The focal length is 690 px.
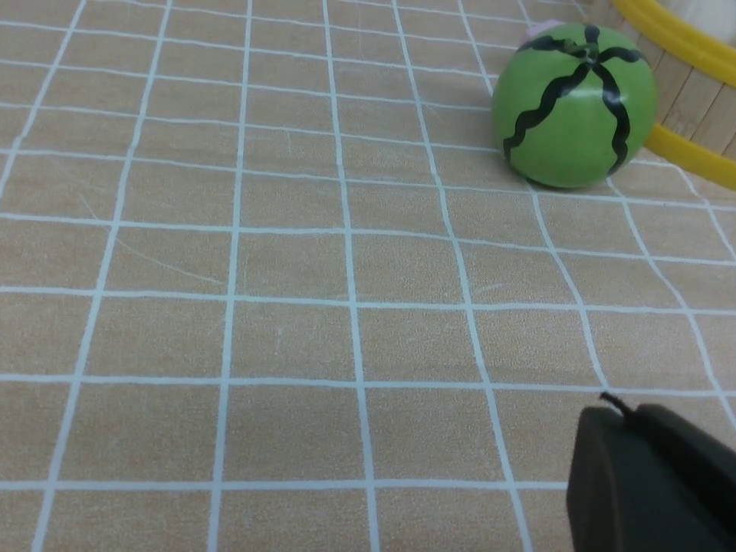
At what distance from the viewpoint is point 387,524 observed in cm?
21.3

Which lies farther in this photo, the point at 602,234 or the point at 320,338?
the point at 602,234

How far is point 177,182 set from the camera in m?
0.307

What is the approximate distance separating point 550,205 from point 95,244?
21.0 centimetres

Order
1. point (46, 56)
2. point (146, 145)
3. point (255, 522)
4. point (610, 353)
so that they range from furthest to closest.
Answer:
point (46, 56) > point (146, 145) > point (610, 353) > point (255, 522)

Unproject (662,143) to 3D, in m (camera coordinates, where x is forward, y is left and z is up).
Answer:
(0.390, -0.163, 0.073)

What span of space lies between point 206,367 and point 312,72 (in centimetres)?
21.4

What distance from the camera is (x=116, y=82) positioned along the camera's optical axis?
35.5 centimetres

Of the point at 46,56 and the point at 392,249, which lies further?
the point at 46,56

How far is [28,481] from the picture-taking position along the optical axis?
20.3 centimetres

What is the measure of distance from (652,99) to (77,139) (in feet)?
0.858

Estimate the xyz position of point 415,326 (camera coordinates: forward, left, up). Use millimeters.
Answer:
(271, -19, -20)

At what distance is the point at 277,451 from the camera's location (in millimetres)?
224

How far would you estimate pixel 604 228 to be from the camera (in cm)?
33.7

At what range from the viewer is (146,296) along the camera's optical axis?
25.9 centimetres

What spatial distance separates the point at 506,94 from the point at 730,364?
15.2 centimetres

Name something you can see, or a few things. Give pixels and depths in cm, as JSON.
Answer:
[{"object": "table", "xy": [246, 321], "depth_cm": 25.8}, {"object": "green striped watermelon toy", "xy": [574, 106], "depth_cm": 30.4}]

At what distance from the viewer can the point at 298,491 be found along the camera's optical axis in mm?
215
